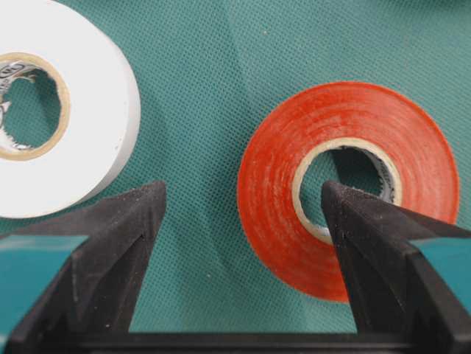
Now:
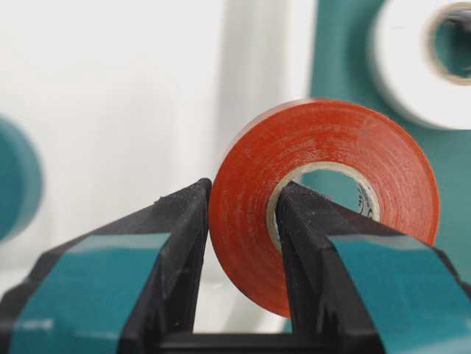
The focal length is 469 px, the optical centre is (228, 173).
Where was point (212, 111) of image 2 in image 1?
out of view
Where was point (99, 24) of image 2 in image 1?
out of view
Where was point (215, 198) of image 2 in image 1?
moved
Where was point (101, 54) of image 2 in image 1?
out of view
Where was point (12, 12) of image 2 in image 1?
out of view
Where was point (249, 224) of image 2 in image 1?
moved
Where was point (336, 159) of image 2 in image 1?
moved
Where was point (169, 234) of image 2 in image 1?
on the gripper
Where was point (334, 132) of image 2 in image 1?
moved
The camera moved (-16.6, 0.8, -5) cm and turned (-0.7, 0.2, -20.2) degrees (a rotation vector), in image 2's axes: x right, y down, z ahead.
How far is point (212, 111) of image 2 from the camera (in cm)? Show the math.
Match in image 1: out of view, so can't triangulate
Estimated depth ≈ 23.2 cm
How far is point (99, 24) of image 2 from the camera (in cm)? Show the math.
Match in image 1: out of view, so can't triangulate
Estimated depth ≈ 23.2 cm
